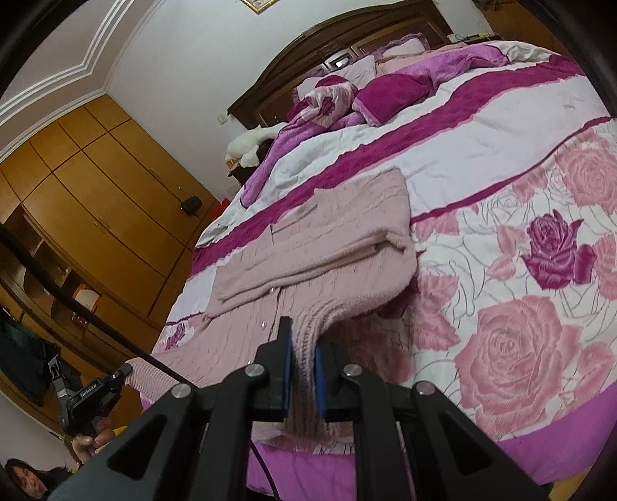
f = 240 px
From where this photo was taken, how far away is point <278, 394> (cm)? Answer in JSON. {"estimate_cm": 6.9}
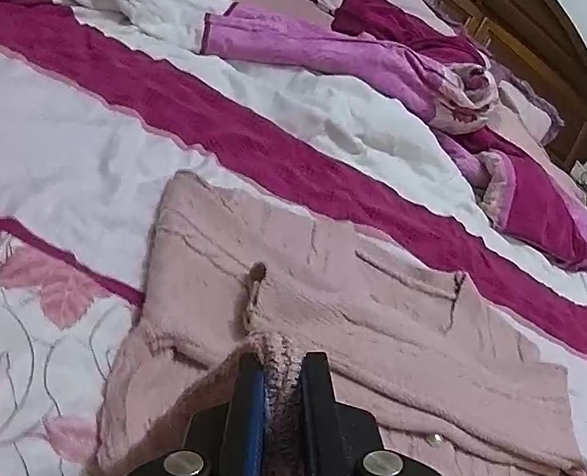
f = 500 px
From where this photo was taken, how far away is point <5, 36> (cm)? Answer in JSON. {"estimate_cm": 43.1}
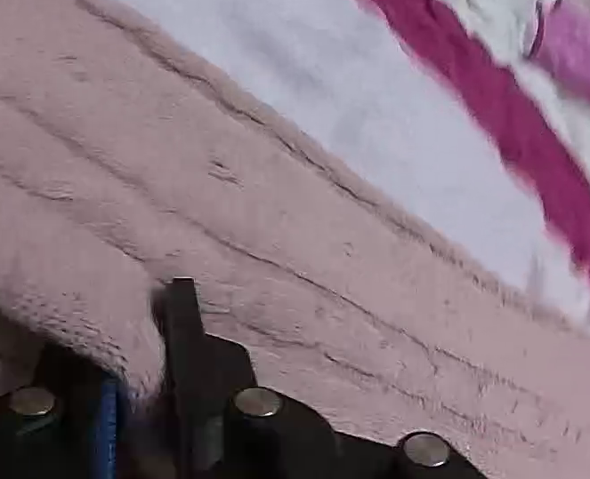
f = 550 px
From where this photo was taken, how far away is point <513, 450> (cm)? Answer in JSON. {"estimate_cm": 17.6}
